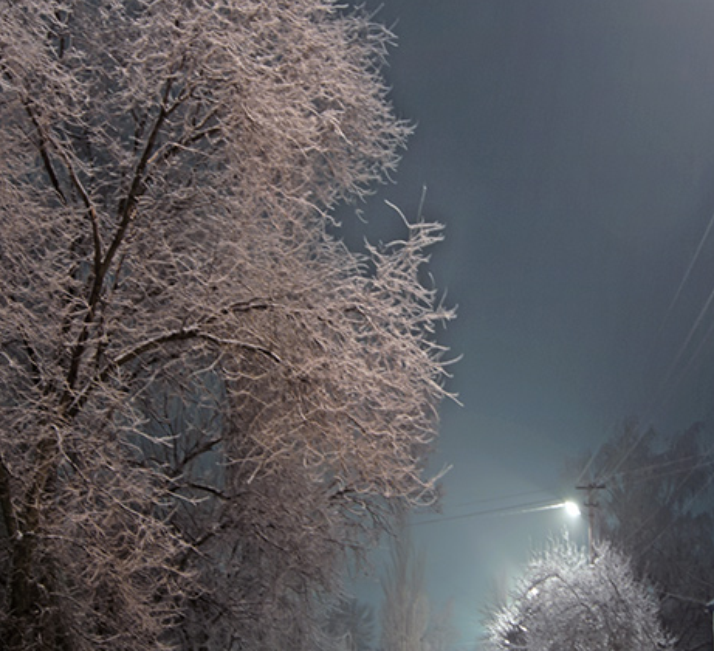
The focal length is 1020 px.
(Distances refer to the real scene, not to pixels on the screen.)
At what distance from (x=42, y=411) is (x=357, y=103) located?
4.99 m

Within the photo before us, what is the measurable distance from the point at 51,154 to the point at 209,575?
35.1 feet

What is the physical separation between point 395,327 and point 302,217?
2.46 meters

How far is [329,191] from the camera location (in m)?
12.7

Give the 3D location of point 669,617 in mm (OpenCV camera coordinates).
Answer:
(17499, 16320, 55631)

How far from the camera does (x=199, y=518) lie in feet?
63.2

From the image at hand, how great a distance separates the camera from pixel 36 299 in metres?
12.1

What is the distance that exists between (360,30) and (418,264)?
121 inches

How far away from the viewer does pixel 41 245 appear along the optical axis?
12093 mm

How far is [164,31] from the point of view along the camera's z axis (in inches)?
435

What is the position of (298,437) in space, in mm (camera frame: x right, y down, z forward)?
(-629, 1211, 10986)

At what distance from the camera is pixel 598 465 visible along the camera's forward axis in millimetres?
64903

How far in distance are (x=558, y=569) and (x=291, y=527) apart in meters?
34.1

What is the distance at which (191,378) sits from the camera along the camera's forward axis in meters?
13.0

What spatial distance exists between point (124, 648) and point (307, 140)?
7.29 m

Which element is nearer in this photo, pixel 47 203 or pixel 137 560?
pixel 137 560

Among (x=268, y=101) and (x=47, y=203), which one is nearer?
(x=268, y=101)

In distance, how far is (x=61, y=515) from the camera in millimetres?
11279

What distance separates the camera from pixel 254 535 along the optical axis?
1838 centimetres

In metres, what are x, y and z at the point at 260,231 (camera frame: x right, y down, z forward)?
(-1.12, -1.09, 12.21)
